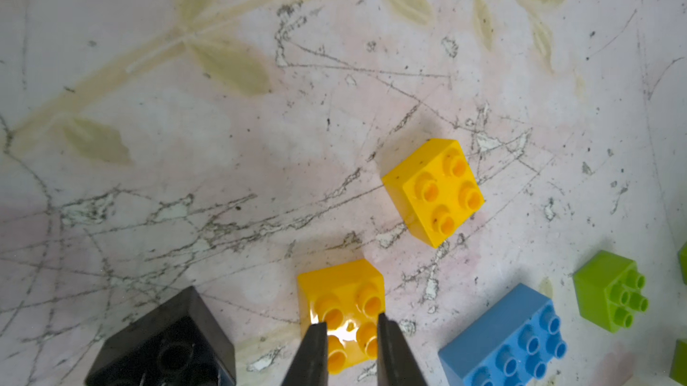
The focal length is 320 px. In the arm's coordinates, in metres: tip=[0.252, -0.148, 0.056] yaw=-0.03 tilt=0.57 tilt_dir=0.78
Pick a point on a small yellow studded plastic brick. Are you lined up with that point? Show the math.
Small yellow studded plastic brick: at (342, 282)
Where the gripper would land: (329, 307)
Gap right in the picture ≈ 0.006 m
Gap up in the picture ≈ 0.005 m
Picture right, in the arm's axes = (cos(yaw), sin(yaw)) = (cos(-0.03), sin(-0.03)) = (1.000, -0.030)
Picture up, in the arm's axes = (-sin(yaw), cos(yaw)) = (0.030, 1.000)
Move = gap right × picture right + gap up × picture up = 0.006 × (1.000, -0.030) + 0.005 × (0.030, 1.000) = (0.006, 0.005) m
New position = tip + move = (0.252, -0.148) + (0.006, 0.005) = (0.258, -0.143) m
Distance to move = √(0.006² + 0.005²) = 0.008 m
Lined up (within 0.02 m)? 0.008 < 0.02, so yes
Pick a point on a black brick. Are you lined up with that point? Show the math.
Black brick: at (162, 363)
Where the gripper would land: (329, 307)
Gap right in the picture ≈ -0.053 m
Gap up in the picture ≈ -0.006 m
Picture right, in the arm's axes = (cos(yaw), sin(yaw)) = (cos(-0.03), sin(-0.03)) = (1.000, -0.030)
Picture up, in the arm's axes = (-sin(yaw), cos(yaw)) = (0.030, 1.000)
Move = gap right × picture right + gap up × picture up = -0.053 × (1.000, -0.030) + (-0.006) × (0.030, 1.000) = (-0.053, -0.004) m
New position = tip + move = (0.252, -0.148) + (-0.053, -0.004) = (0.199, -0.152) m
Distance to move = √((-0.053)² + (-0.004)²) = 0.053 m
Lined up (within 0.02 m)? 0.053 ≥ 0.02, so no
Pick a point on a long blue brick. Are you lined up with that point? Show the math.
Long blue brick: at (502, 352)
Where the gripper would land: (329, 307)
Gap right in the picture ≈ 0.089 m
Gap up in the picture ≈ -0.042 m
Picture right, in the arm's axes = (cos(yaw), sin(yaw)) = (cos(-0.03), sin(-0.03)) = (1.000, -0.030)
Picture up, in the arm's axes = (-sin(yaw), cos(yaw)) = (0.030, 1.000)
Move = gap right × picture right + gap up × picture up = 0.089 × (1.000, -0.030) + (-0.042) × (0.030, 1.000) = (0.088, -0.045) m
New position = tip + move = (0.252, -0.148) + (0.088, -0.045) = (0.340, -0.193) m
Distance to move = √(0.088² + (-0.045)²) = 0.099 m
Lined up (within 0.02 m)? 0.099 ≥ 0.02, so no
